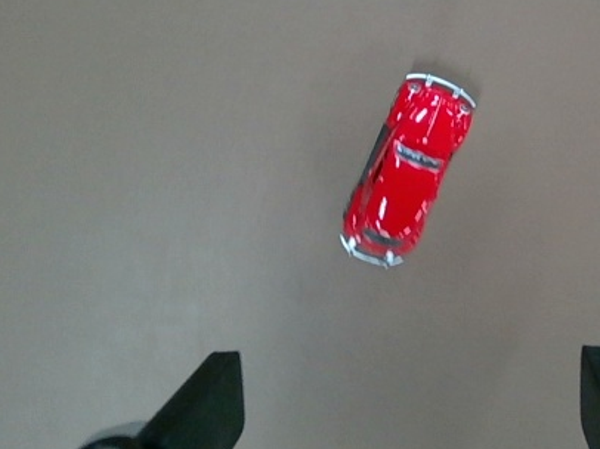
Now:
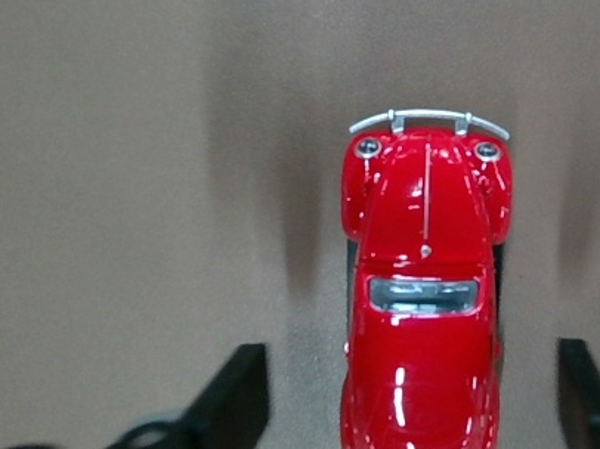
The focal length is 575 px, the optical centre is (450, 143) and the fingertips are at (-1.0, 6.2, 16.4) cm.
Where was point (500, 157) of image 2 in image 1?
[468, 113]
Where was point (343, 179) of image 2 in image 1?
[399, 97]
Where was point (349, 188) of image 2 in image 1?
[401, 101]
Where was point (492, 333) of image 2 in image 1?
[438, 186]
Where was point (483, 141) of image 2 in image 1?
[463, 103]
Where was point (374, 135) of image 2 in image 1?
[417, 82]
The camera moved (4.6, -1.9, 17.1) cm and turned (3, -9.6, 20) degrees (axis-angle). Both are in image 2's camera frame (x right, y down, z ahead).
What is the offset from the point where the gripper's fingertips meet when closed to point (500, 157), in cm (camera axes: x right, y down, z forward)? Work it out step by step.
Match in image 1: (468, 113)
Lens distortion: small
Corrected for the turn = (468, 113) rotated by (-3, 9.6, -20) degrees = (557, 121)
Shift in x = 557 - 500 = 57 px
Pixels from centre = 557 - 450 = 107 px
Depth = (focal length * move right - pixels from centre * move ahead) / shift = (575 * 4.6 - 107 * 17.1) / 57 = (2645 - 1829.7) / 57 = 815.3 / 57 = 14.3 cm
Right of the camera = (x - centre x) * depth / focal length = (500 - 450) * 14.3 / 575 = 1.2 cm
Down from the camera = (y - centre y) * depth / focal length = (157 - 143) * 14.3 / 575 = 0.3 cm
Offset = (right, down, depth) - fingertips = (1.2, 0.3, 14.3) - (-1.0, 6.2, 16.4) = (2.2, -5.9, -2.1) cm
Would the fingertips close on that exact spot? no
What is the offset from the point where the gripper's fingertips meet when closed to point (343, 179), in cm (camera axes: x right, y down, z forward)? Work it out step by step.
Match in image 1: (399, 97)
Lens distortion: small
Corrected for the turn = (399, 97) rotated by (-3, 9.6, -20) degrees = (486, 130)
Shift in x = 486 - 343 = 143 px
Pixels from centre = 486 - 450 = 36 px
Depth = (focal length * move right - pixels from centre * move ahead) / shift = (575 * 4.6 - 36 * 17.1) / 143 = (2645 - 615.6) / 143 = 2029.4 / 143 = 14.2 cm
Right of the camera = (x - centre x) * depth / focal length = (343 - 450) * 14.2 / 575 = -2.6 cm
Down from the camera = (y - centre y) * depth / focal length = (179 - 143) * 14.2 / 575 = 0.9 cm
Offset = (right, down, depth) - fingertips = (-2.6, 0.9, 14.2) - (-1.0, 6.2, 16.4) = (-1.6, -5.3, -2.2) cm
Would the fingertips close on that exact spot? no
